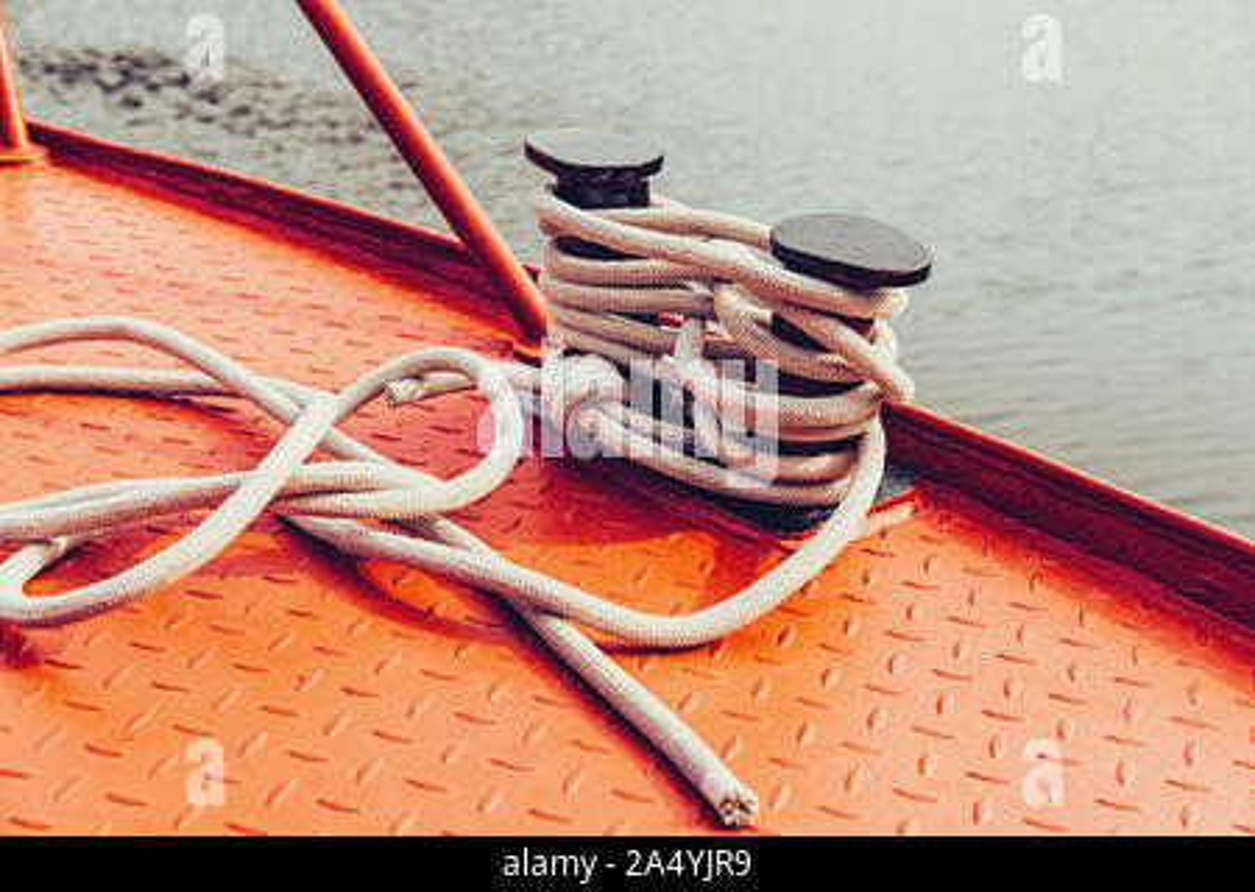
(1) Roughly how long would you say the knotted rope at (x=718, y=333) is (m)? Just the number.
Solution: 0.44
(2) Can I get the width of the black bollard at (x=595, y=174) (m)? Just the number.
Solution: 0.14
